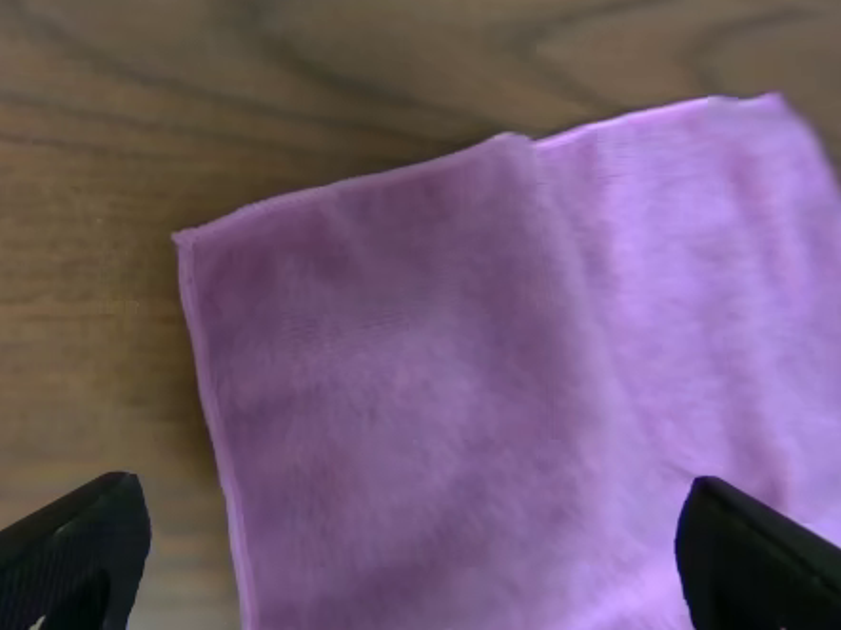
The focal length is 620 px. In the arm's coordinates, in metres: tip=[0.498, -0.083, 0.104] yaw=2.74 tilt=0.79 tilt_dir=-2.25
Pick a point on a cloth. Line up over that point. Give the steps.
Cloth: at (524, 328)
Where the gripper would land: (312, 491)
Offset right in the image ~ 0.074 m
Offset up in the image ~ 0.058 m
Image right, in the arm's axes = (cos(yaw), sin(yaw)) = (cos(2.74), sin(2.74)) = (-0.920, 0.391)
Image up, in the arm's axes = (-sin(yaw), cos(yaw)) = (-0.391, -0.920)
Move = offset right * image right + offset up * image up = 0.074 * (-0.920, 0.391) + 0.058 * (-0.391, -0.920) = (-0.091, -0.024) m
Target = tip + move = (0.498, -0.083) + (-0.091, -0.024) = (0.407, -0.107) m
Distance to move = sqrt((-0.091)**2 + (-0.024)**2) = 0.094 m
Already lined up (within 0.02 m)? 0.094 >= 0.02, so no
